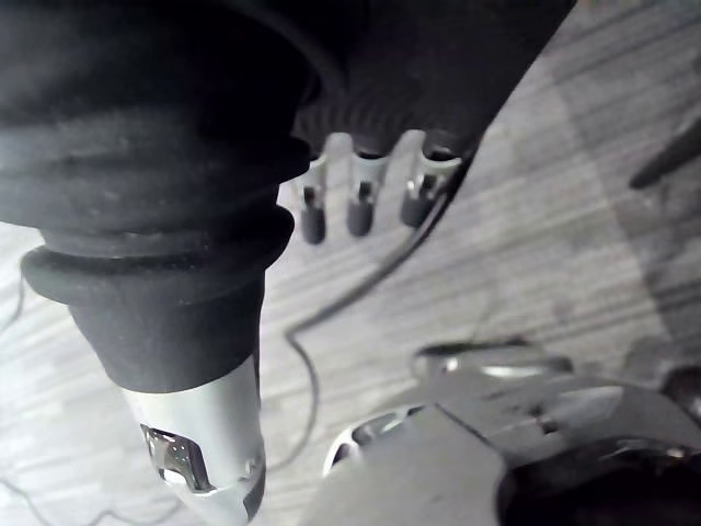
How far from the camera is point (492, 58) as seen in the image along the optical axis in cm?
6.5

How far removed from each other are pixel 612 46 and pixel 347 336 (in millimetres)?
569

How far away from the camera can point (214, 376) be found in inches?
2.42

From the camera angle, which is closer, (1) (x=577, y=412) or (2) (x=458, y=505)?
(2) (x=458, y=505)

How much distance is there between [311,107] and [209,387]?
0.06 m

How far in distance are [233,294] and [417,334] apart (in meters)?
0.49

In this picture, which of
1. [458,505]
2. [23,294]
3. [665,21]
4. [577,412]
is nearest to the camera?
[458,505]

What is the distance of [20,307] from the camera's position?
80.4cm

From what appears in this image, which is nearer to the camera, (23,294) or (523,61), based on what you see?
(523,61)

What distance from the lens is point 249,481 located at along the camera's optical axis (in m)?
0.07

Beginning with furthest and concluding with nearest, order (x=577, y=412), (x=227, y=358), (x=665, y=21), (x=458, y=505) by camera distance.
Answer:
(x=665, y=21) → (x=577, y=412) → (x=458, y=505) → (x=227, y=358)

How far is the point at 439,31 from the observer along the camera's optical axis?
0.187 feet

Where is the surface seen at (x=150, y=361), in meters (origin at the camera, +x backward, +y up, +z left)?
(-0.057, -0.015, 0.033)

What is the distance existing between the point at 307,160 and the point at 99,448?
942mm

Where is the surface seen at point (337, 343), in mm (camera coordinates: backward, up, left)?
(-563, -117, 9)

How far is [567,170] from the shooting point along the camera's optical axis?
460 millimetres

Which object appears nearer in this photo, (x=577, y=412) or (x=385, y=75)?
(x=385, y=75)

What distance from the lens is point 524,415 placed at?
0.18 m

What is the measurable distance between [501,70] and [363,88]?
0.097 ft

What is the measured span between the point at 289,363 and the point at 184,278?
0.57m

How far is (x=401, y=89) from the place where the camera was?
0.07 meters

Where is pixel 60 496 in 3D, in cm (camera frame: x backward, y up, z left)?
(-75.9, -52.6, 66.9)

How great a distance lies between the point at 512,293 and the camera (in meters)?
0.47
